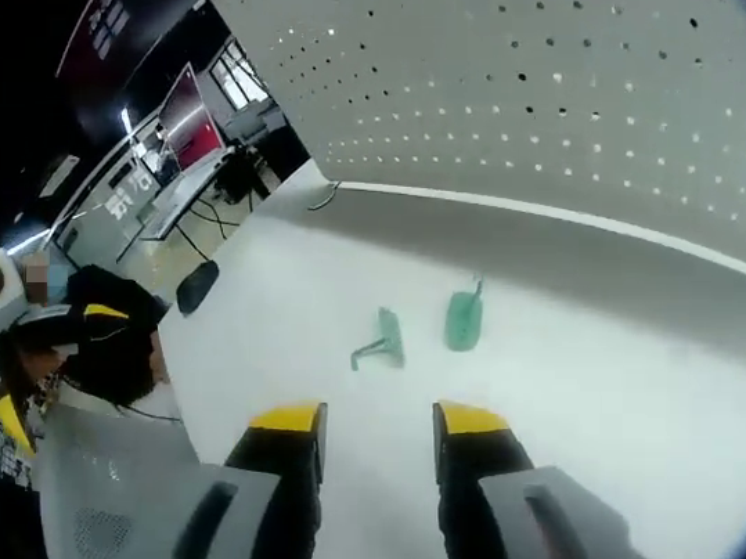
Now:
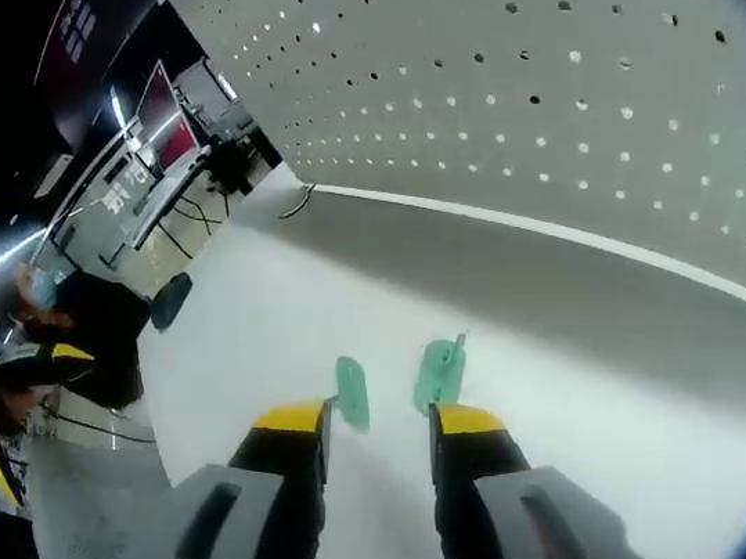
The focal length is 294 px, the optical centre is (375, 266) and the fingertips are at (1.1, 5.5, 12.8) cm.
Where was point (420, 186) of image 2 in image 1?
[436, 179]
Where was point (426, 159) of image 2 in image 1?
[441, 156]
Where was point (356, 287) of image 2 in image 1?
[385, 261]
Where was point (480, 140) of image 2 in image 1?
[488, 139]
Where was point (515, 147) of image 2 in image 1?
[519, 144]
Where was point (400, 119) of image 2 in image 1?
[422, 123]
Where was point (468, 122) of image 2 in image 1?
[477, 124]
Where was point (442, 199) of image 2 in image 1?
[455, 190]
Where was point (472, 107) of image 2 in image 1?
[481, 113]
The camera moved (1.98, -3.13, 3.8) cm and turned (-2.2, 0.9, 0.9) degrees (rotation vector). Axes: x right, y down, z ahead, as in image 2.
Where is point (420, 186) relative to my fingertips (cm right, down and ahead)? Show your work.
Match in image 1: (436, 179)
Lens distortion: too large to triangulate
Depth by eye ≈ 24.1 cm
Right of the camera ≈ 3.8 cm
Down from the camera ≈ -6.9 cm
Offset = (right, down, depth) − fingertips = (3.8, -6.9, 24.1) − (1.1, 5.5, 12.8) = (2.7, -12.4, 11.3) cm
Between the fingers? no
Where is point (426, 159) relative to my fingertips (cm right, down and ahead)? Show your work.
Match in image 1: (441, 156)
Lens distortion: too large to triangulate
Depth by eye ≈ 20.9 cm
Right of the camera ≈ 3.9 cm
Down from the camera ≈ -8.1 cm
Offset = (right, down, depth) − fingertips = (3.9, -8.1, 20.9) − (1.1, 5.5, 12.8) = (2.8, -13.6, 8.1) cm
Between the fingers? no
